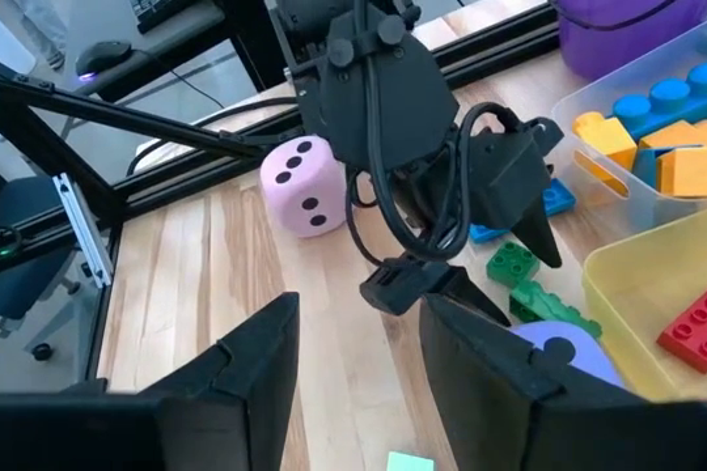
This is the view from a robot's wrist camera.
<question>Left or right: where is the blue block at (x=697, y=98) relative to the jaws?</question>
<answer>right</answer>
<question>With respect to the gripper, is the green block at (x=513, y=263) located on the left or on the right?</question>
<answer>right</answer>
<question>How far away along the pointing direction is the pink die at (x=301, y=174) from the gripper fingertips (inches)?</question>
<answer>12.6</answer>
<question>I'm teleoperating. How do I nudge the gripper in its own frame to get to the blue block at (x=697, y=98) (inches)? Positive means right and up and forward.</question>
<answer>12.0, 1.6, 11.1</answer>
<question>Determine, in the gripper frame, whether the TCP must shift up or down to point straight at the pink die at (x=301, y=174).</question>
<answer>down</answer>
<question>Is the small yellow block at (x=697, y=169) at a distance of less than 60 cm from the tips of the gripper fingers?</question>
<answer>Yes</answer>
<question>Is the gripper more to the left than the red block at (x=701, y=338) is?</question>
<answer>Yes</answer>
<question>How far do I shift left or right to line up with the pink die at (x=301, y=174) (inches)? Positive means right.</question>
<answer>-1.3</answer>
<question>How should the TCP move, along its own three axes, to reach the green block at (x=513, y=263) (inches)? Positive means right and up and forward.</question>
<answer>5.9, -3.5, 9.1</answer>
